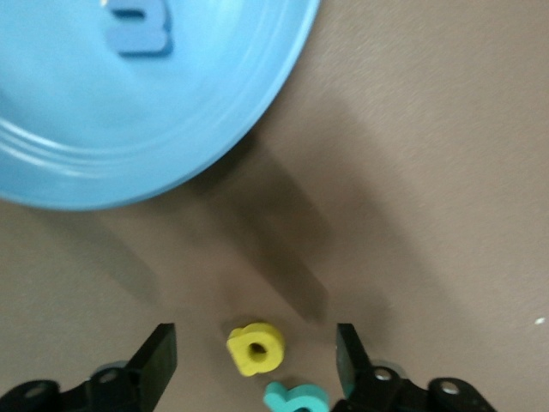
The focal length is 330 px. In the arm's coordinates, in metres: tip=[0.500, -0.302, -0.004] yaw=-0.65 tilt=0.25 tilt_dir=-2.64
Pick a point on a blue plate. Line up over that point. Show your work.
Blue plate: at (107, 124)
Going straight down, the gripper lands at: (256, 335)
Offset right in the image: about -0.060 m
Offset up in the image: about 0.102 m
Image right, in the arm's axes = (cos(yaw), sin(yaw)) = (cos(-0.65), sin(-0.65)) = (0.796, -0.605)
Image up, in the arm's axes = (-sin(yaw), cos(yaw)) = (0.605, 0.796)
Move = offset right * image right + offset up * image up = -0.060 * (0.796, -0.605) + 0.102 * (0.605, 0.796) = (0.014, 0.117) m
New position = tip + move = (0.500, -0.302) + (0.014, 0.117) = (0.514, -0.185) m
Distance to move = sqrt(0.014^2 + 0.117^2) = 0.118 m
Lined up already (within 0.02 m)? 0.118 >= 0.02, so no
